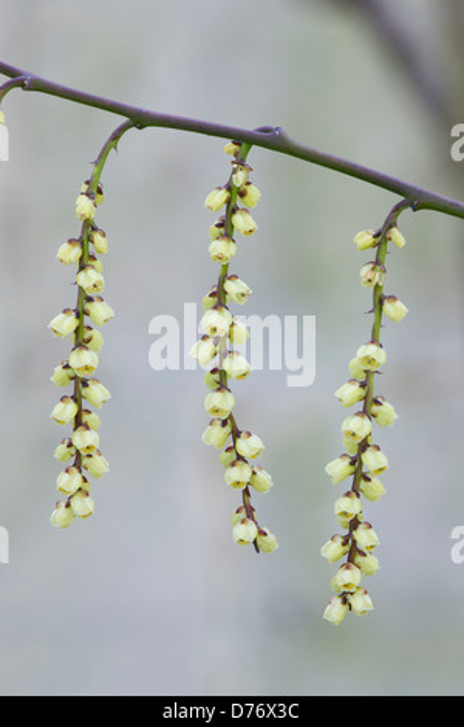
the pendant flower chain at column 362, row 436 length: 11.1 centimetres
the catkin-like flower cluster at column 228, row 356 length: 10.3 centimetres
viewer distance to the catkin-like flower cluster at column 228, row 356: 38.5 centimetres
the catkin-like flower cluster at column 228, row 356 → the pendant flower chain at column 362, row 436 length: 4.1 centimetres
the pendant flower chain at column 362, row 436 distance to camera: 38.0 centimetres
